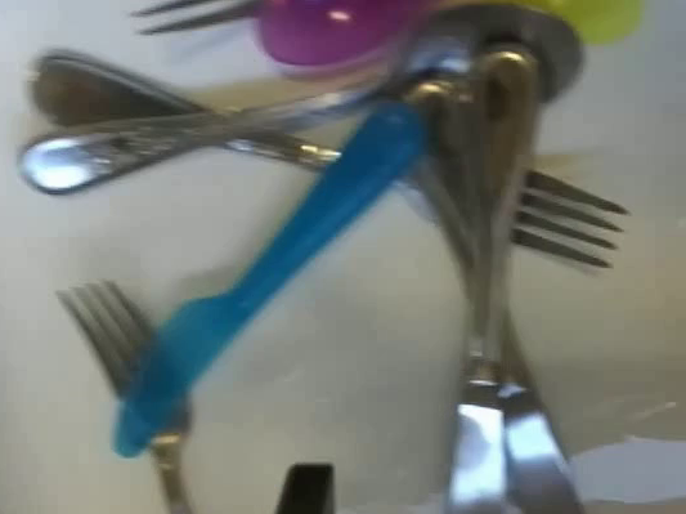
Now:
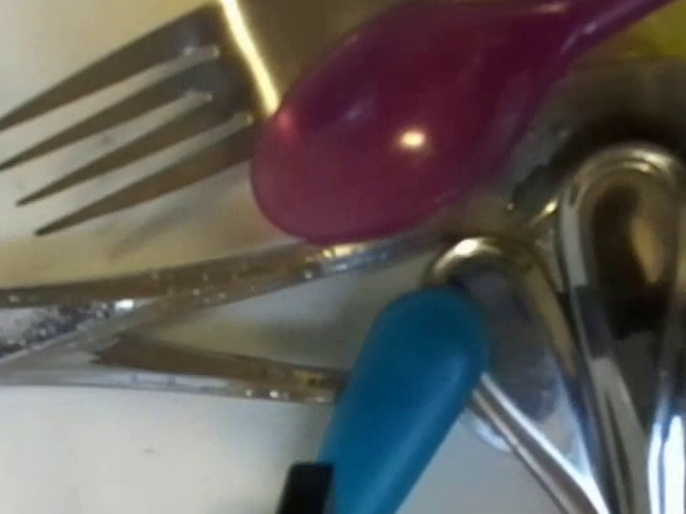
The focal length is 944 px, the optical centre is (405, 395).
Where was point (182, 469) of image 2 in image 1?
[197, 194]
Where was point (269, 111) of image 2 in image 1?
out of view
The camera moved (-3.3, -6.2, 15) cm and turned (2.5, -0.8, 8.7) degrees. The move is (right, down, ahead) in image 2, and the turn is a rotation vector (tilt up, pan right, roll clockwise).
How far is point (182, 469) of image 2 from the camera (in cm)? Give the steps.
In image 1: (197, 194)
Lens distortion: small
Without the rotation = (197, 194) rotated by (-2.5, 0.8, -8.7) degrees = (188, 269)
Disparity in y = 269 - 469 = -200 px
Pixels from centre = 269 - 395 = -126 px
Depth = (focal length * move down - pixels from centre * move ahead) / disparity = (944 * (-6.2) - (-126) * 15) / (-200) = (-5852.8 - (-1890)) / (-200) = -3962.8 / (-200) = 19.8 cm
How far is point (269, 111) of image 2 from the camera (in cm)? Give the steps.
In image 1: out of view, so can't triangulate
Depth by eye: about 16.5 cm
